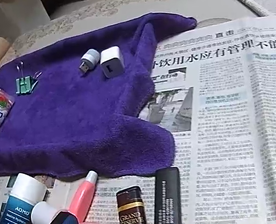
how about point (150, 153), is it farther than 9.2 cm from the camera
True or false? True.
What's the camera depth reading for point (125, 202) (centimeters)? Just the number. 20.5
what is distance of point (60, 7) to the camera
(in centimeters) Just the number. 214.7
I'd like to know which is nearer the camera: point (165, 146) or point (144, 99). point (165, 146)
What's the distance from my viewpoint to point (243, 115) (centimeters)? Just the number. 22.3
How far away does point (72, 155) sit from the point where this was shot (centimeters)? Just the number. 23.6
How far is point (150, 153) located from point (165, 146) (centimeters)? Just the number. 1.5
